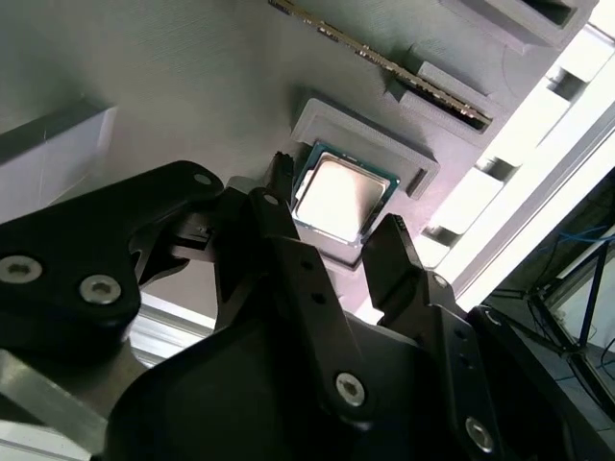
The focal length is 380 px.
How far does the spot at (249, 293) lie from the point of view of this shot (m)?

0.096

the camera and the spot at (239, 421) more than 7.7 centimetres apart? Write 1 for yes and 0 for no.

0

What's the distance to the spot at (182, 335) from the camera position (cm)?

23.0

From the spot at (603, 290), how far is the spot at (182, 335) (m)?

1.282

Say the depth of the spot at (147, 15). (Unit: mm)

135

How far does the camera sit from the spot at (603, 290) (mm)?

1093

